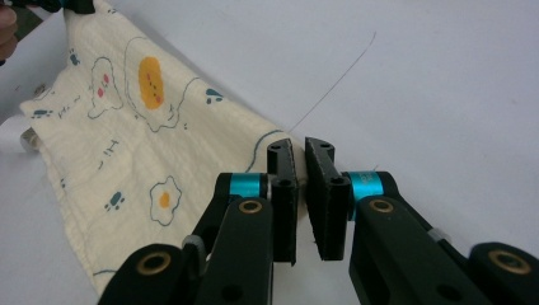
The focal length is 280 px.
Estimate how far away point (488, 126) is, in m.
0.134
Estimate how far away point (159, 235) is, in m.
0.168
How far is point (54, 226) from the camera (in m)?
0.203
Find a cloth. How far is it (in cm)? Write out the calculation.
Position in the image: (143, 132)
Edge pixels: (65, 228), (184, 64)
Apparent span = sqrt((184 - 65)^2 + (228 - 64)^2) = 203 px
Physical span ≈ 14.7 cm
Distance = focal length * physical span / apparent span = 280 * 14.7 / 203 = 20.3 cm
